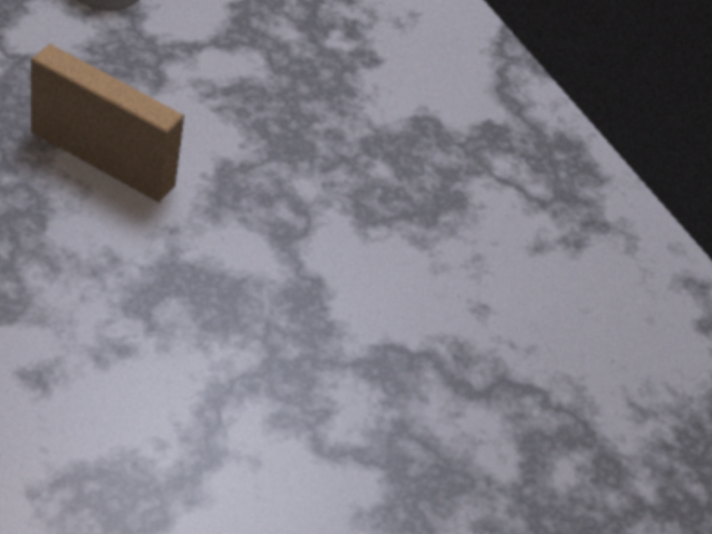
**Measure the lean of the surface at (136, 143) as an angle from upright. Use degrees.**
0

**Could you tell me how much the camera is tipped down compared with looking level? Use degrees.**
48

